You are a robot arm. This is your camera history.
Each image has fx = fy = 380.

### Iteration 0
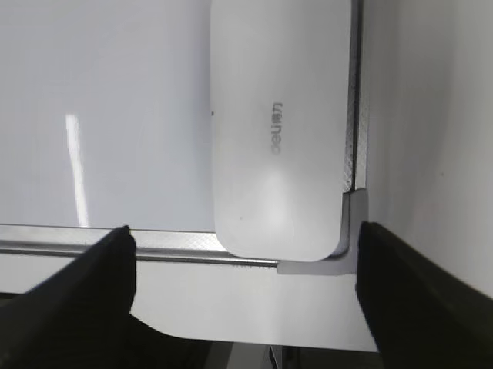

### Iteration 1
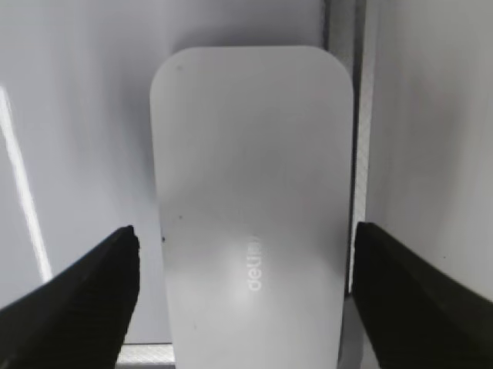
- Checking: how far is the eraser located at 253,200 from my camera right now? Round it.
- 0.12 metres.
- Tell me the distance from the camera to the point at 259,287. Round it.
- 0.13 metres.
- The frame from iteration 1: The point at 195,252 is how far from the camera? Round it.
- 0.13 metres.
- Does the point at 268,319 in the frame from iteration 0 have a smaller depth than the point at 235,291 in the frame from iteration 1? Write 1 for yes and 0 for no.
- 0
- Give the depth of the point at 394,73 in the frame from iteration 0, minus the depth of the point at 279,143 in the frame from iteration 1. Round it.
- 0.08 metres.
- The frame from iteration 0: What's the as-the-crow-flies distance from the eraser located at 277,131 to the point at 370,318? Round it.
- 0.09 metres.
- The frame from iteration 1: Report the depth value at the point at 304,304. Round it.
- 0.13 metres.
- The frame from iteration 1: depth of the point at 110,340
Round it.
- 0.10 metres.
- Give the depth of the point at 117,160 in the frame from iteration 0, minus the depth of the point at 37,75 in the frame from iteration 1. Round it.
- 0.08 metres.
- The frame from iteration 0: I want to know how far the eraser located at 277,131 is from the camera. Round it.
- 0.18 metres.
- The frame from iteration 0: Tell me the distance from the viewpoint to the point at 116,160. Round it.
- 0.23 metres.
